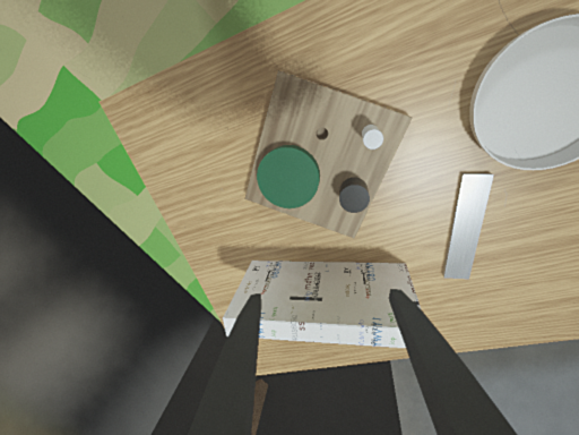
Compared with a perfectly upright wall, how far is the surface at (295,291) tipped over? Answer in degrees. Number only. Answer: 0
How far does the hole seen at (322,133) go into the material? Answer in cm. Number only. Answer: 1.0
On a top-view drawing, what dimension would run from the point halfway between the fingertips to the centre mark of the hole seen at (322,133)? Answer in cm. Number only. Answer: 3.1
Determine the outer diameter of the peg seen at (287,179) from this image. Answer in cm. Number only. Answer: 5.2
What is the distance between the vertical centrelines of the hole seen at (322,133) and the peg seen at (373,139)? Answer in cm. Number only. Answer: 3.7
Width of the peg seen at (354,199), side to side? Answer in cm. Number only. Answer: 2.4
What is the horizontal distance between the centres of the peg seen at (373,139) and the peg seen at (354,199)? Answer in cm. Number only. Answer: 4.8
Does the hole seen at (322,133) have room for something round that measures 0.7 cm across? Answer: yes
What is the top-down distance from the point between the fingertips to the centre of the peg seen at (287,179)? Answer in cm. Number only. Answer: 4.0
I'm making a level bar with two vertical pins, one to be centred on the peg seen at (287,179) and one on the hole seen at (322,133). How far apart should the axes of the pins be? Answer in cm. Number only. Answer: 4.4
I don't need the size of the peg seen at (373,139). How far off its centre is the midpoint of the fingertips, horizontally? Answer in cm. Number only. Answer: 3.7
